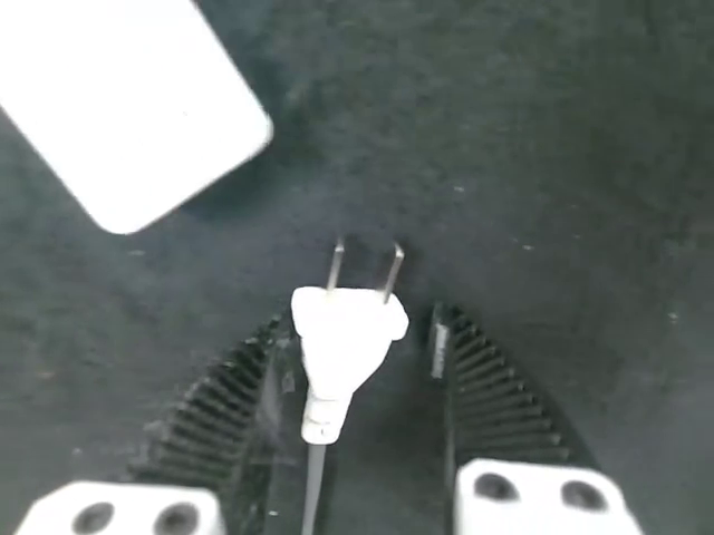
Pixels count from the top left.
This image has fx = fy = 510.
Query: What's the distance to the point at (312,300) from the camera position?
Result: about 0.115 metres
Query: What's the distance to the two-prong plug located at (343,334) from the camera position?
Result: about 0.117 metres
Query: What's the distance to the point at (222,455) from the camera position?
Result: about 0.087 metres
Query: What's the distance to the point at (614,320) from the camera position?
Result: about 0.127 metres
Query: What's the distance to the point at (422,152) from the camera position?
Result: about 0.103 metres
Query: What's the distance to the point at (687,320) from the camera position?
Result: about 0.130 metres
